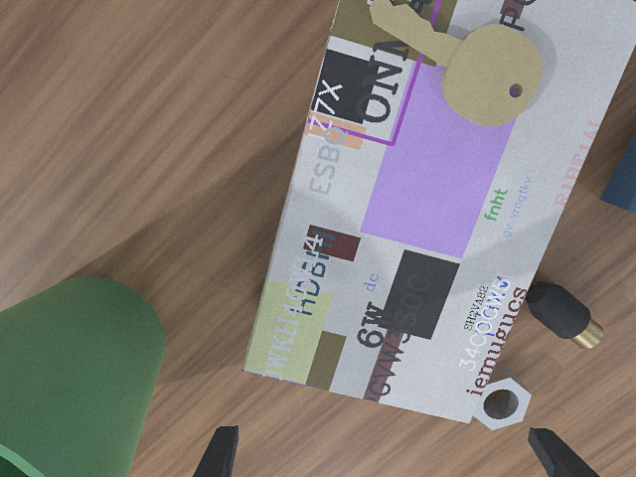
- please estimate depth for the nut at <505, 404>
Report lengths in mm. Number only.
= 236
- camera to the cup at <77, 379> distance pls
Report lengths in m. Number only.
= 0.147
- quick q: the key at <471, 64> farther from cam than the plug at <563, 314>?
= no
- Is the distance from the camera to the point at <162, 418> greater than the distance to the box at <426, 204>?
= yes
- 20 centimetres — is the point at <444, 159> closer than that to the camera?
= yes
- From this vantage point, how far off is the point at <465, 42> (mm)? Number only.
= 138
